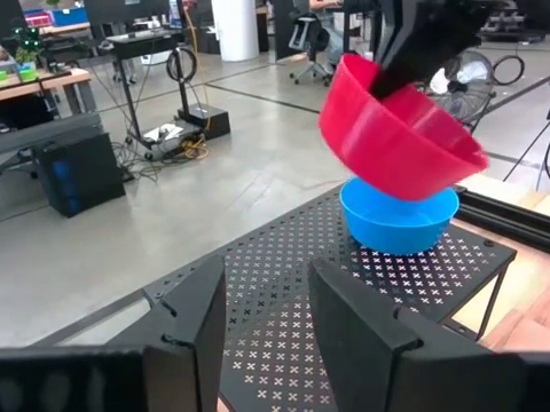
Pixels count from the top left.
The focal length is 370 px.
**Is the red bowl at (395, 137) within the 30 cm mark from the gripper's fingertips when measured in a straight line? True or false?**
true

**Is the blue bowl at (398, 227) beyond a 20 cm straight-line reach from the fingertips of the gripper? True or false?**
true

